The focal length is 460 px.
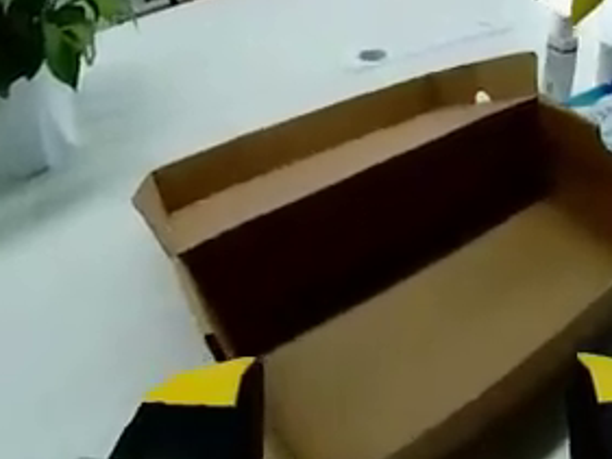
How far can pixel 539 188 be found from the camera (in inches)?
14.07

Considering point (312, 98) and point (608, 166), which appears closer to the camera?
point (608, 166)

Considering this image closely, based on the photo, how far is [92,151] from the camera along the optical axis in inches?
21.31

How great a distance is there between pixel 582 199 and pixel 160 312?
1.132 feet

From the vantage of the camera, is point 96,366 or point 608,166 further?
point 96,366

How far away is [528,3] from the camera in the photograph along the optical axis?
71.8 cm

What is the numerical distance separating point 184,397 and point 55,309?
33.0 centimetres

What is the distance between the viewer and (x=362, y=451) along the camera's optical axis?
244 millimetres

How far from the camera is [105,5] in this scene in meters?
0.510

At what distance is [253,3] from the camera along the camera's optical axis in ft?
2.920

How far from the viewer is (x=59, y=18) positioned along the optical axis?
43.6cm

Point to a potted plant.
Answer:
(1, 46)

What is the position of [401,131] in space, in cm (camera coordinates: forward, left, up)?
(43.2, -9.2, 9.5)

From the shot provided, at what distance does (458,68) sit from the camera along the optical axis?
1.323 ft

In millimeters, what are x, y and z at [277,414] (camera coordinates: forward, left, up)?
(271, 22, -114)

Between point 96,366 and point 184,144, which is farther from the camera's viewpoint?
point 184,144

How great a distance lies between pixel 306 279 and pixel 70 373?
0.673 ft

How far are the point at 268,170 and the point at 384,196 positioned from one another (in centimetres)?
14.9
